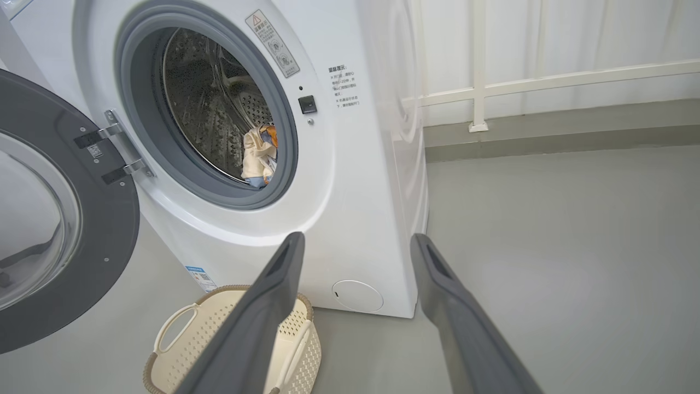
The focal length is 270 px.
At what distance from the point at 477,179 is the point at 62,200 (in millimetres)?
1009

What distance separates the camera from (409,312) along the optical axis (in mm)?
504

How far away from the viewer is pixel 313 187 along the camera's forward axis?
1.390 ft

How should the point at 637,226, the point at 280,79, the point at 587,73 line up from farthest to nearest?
the point at 587,73
the point at 637,226
the point at 280,79

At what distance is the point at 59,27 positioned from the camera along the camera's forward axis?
14.77 inches

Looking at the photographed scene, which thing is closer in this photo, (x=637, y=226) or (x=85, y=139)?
(x=85, y=139)

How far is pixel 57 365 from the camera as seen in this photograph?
648 millimetres

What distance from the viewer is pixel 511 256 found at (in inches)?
23.57

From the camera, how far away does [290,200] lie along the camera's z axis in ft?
1.506

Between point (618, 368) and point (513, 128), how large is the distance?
80.2 centimetres

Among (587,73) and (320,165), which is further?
(587,73)

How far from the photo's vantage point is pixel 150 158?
50.8 centimetres

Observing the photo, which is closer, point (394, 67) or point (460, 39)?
point (394, 67)

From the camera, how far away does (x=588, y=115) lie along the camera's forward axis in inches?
36.11

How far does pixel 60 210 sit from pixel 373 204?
502 millimetres

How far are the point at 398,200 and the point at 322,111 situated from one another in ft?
0.543

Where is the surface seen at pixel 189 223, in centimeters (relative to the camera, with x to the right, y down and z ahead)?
(-33.5, 6.2, 55.7)

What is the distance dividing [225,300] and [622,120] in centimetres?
129.7

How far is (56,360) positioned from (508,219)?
127.1cm

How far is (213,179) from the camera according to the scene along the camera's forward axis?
0.541 metres

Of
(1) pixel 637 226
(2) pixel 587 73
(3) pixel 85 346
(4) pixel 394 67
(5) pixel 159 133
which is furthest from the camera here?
(2) pixel 587 73

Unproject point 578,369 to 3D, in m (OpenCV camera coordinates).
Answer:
(0.355, 0.270, 0.388)

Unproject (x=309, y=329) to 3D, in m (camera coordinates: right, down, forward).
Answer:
(-0.062, 0.220, 0.429)
